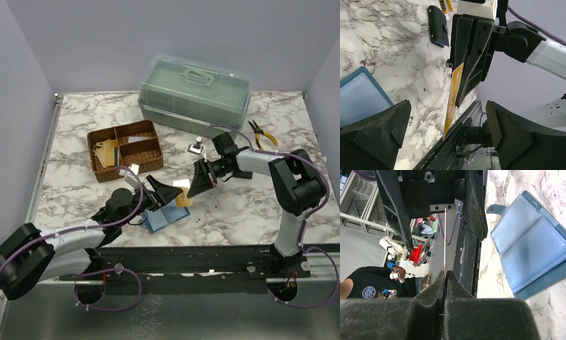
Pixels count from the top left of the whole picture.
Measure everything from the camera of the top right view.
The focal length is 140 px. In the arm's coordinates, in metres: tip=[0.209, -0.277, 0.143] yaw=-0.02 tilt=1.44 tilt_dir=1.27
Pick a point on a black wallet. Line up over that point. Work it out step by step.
Black wallet: at (437, 26)
Spot straight below the gripper: (367, 114)
Offset right in the picture: about 0.124 m
Offset up in the picture: about 0.273 m
Picture right, in the arm's axes = (cos(yaw), sin(yaw)) = (cos(-0.02), sin(-0.02)) = (1.000, -0.020)
Picture up, in the arm's axes = (-sin(yaw), cos(yaw)) = (0.020, 1.000)
Move = offset right * picture right + offset up * picture up = 0.124 * (1.000, -0.020) + 0.273 * (0.020, 1.000) = (0.129, 0.271) m
New position = tip + move = (0.209, -0.277) + (0.129, 0.271) = (0.338, -0.006) m
Distance to move = sqrt(0.129^2 + 0.271^2) = 0.300 m
Lined up before the move (within 0.02 m)? 0.300 >= 0.02, so no
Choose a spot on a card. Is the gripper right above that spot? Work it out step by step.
Card: at (453, 95)
Spot straight below the gripper: (367, 114)
Offset right in the picture: about 0.027 m
Offset up in the picture: about 0.018 m
Picture right, in the arm's axes = (cos(yaw), sin(yaw)) = (cos(-0.02), sin(-0.02)) = (1.000, -0.020)
Picture up, in the arm's axes = (-sin(yaw), cos(yaw)) = (0.020, 1.000)
Move = offset right * picture right + offset up * picture up = 0.027 * (1.000, -0.020) + 0.018 * (0.020, 1.000) = (0.027, 0.017) m
New position = tip + move = (0.209, -0.277) + (0.027, 0.017) = (0.236, -0.260) m
Distance to move = sqrt(0.027^2 + 0.017^2) = 0.032 m
Lined up (within 0.02 m)? 0.032 >= 0.02, so no
